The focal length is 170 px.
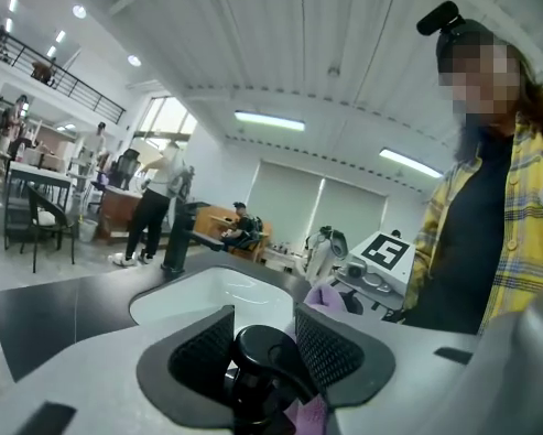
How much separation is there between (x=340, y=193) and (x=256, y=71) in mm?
3256

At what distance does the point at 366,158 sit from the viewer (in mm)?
3244

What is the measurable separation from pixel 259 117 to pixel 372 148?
2.16 metres

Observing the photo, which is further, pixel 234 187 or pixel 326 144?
pixel 234 187

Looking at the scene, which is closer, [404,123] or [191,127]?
[404,123]

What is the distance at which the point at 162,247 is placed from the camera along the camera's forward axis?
96.04 inches

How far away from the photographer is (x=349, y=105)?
2.04 metres

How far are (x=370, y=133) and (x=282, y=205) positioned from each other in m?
2.54

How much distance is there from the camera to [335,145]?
3.27 meters

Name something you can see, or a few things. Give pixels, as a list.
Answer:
- black plastic soap dispenser (261,369)

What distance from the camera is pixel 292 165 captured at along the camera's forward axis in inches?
165.12

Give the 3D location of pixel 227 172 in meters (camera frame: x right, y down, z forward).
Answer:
(-1.208, -1.260, 4.446)

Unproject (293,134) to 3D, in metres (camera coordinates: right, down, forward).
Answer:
(0.484, -1.787, 3.408)

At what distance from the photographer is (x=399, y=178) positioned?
3.45 metres

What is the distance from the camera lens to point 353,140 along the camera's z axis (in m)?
2.85

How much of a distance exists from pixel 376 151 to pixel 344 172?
1.14 metres

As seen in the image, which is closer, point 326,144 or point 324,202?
point 326,144

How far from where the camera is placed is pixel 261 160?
14.256 feet
